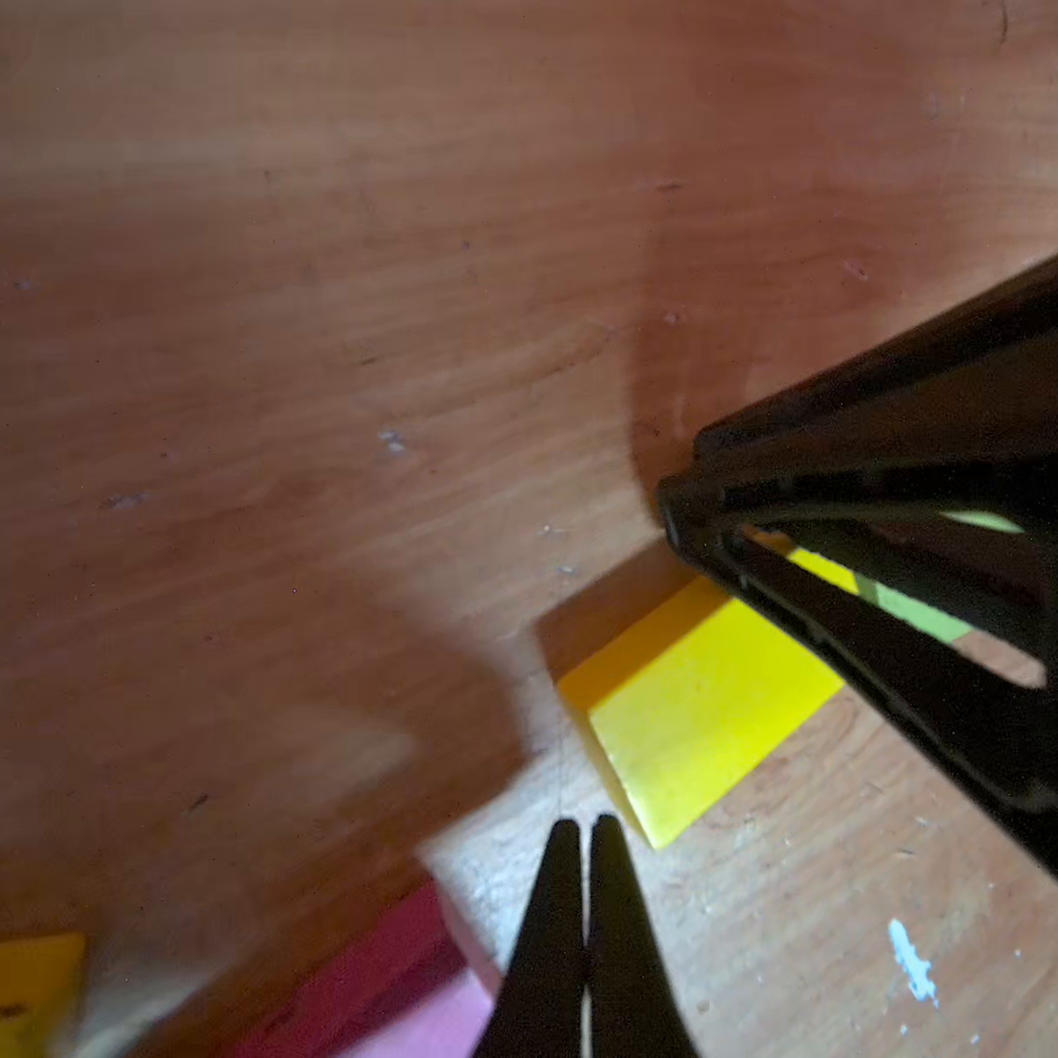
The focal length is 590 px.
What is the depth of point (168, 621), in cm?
8.2
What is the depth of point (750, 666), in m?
0.107
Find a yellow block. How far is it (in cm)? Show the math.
Location: (695, 692)
Opposite edges: (628, 628), (752, 769)
Size in pixels = sqrt((752 - 628)^2 + (769 - 628)^2) = 188 px
Actual size: about 3.3 cm
Distance from the camera = focal length * actual size / size in pixels = 590 * 3.3 / 188 = 10.4 cm
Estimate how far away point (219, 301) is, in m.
0.083
